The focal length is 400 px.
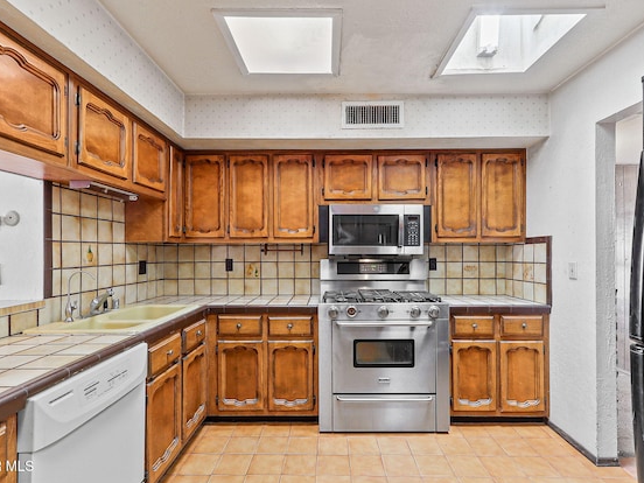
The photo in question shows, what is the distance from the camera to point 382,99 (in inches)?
108

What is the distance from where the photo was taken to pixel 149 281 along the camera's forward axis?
3118mm

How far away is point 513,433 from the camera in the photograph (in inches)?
105

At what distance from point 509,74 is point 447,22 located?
75 cm

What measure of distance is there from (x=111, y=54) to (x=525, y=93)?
2.53 m

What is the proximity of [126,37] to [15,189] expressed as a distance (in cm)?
90

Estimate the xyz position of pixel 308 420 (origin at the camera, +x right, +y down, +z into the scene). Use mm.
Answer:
(-95, 1282, 2845)

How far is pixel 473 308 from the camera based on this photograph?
2768 millimetres

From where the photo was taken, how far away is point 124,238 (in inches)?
109

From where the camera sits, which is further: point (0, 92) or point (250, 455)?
point (250, 455)

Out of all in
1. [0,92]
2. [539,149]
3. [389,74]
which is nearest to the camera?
[0,92]

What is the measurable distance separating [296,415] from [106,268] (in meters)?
1.62

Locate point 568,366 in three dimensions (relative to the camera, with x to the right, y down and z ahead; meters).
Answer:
(1.57, 0.80, 2.51)

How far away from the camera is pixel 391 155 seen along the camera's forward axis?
305 centimetres

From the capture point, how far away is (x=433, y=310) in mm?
2693

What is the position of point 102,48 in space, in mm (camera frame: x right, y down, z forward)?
(-971, -854, 1757)

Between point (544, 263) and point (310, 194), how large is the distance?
1751mm

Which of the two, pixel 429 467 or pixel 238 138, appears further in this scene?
pixel 238 138

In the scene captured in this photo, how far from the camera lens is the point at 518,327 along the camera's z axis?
2.78 m

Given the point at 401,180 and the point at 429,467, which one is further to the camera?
the point at 401,180

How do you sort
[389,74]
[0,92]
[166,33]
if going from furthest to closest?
1. [389,74]
2. [166,33]
3. [0,92]

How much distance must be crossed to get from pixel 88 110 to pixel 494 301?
9.24 feet

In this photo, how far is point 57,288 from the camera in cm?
209
